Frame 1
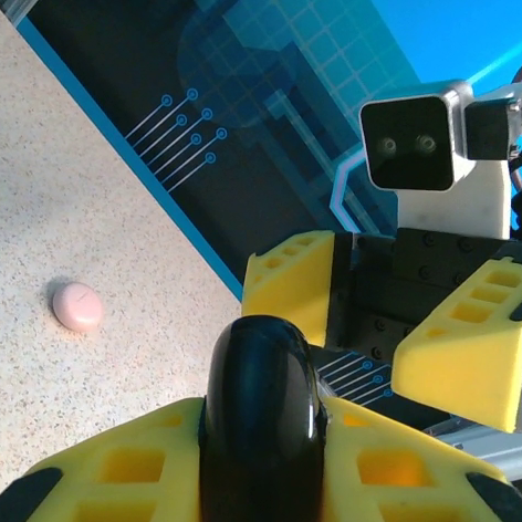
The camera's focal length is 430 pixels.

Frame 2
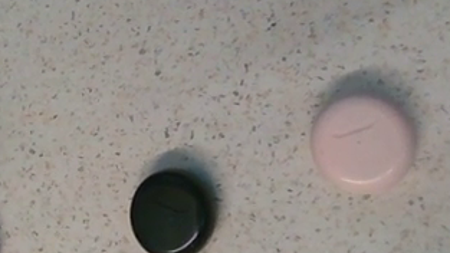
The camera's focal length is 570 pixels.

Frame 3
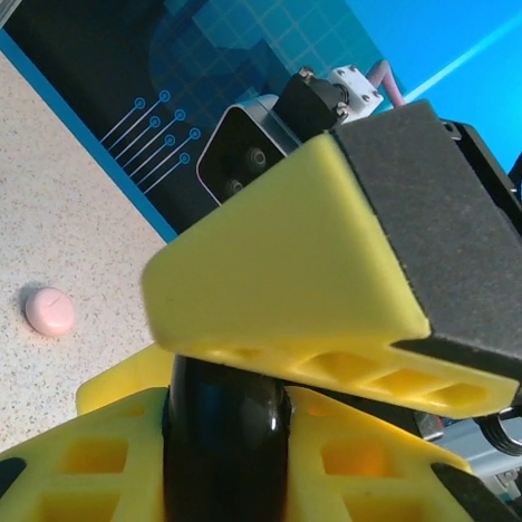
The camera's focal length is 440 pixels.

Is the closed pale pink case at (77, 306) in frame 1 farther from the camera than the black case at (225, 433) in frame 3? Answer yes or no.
Yes
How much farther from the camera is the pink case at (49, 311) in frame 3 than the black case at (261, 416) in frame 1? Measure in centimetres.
33.5
